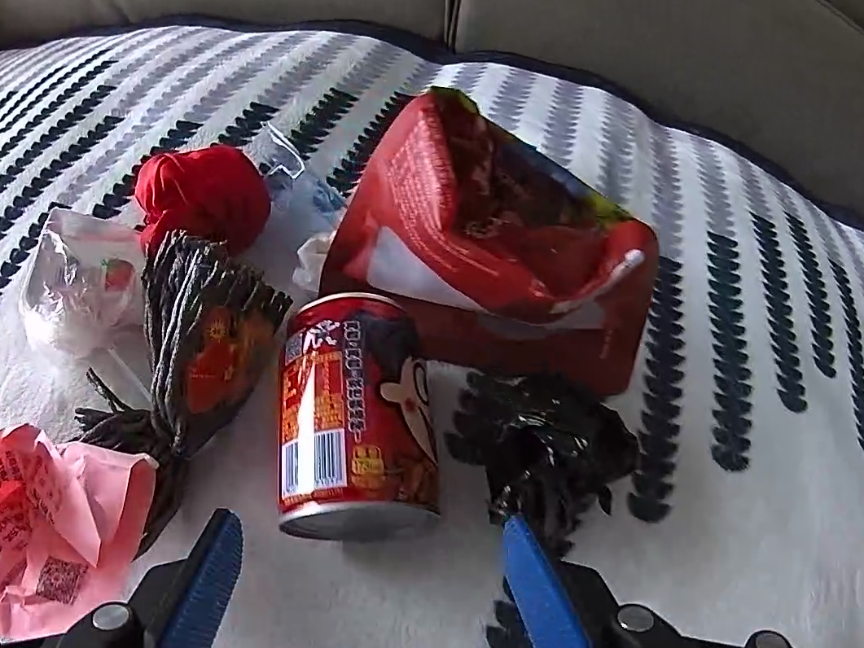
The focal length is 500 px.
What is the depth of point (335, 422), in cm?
17.5
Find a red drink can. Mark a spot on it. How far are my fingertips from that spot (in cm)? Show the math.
Where the fingertips would meet: pixel (375, 532), depth ≈ 12.9 cm
Red drink can: pixel (357, 416), depth ≈ 17.5 cm
Ahead = object depth - fingertip depth = 17.5 - 12.9 = 4.6 cm
Right of the fingertips ≈ -0.6 cm
Down from the fingertips ≈ -2.9 cm
Straight-line distance = sqrt(ahead^2 + right^2 + down^2) = sqrt(4.6^2 + (-0.6)^2 + (-2.9)^2) = 5.5 cm
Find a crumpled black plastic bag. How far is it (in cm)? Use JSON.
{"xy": [544, 448], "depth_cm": 18.0}
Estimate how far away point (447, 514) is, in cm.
21.8
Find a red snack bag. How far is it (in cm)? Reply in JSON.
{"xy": [495, 253], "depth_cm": 14.7}
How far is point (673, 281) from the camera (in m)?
0.278
